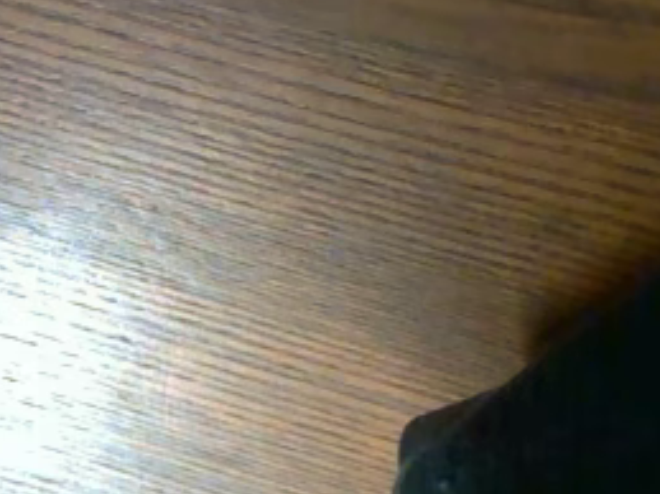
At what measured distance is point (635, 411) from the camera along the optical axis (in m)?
0.127

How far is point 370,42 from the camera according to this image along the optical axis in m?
0.128

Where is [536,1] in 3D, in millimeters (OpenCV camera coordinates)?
(30, -35, 117)

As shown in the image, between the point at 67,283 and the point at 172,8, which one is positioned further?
the point at 67,283

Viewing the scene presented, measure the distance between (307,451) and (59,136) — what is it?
0.071 metres

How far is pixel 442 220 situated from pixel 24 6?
75 millimetres

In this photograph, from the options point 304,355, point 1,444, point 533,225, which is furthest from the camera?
point 1,444

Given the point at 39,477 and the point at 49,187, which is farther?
the point at 39,477

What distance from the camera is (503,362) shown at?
138 millimetres

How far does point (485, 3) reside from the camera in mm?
120

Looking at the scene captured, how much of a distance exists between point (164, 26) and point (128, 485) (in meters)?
0.092

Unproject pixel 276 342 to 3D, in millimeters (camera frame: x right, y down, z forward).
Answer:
(-9, 17, 151)

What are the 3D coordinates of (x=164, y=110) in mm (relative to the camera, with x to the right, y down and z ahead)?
(-26, -22, 142)

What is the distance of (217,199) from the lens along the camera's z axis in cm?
14.5

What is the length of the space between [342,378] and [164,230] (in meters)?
0.040

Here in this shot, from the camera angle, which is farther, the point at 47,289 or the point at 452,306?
the point at 47,289

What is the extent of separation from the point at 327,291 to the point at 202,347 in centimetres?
2.8

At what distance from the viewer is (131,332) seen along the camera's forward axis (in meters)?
0.160

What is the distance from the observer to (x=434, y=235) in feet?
0.440

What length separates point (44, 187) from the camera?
15.5 centimetres

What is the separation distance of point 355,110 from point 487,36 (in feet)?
0.078

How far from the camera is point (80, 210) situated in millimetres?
154

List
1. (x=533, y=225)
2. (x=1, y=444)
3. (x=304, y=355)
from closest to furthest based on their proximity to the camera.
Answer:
(x=533, y=225)
(x=304, y=355)
(x=1, y=444)
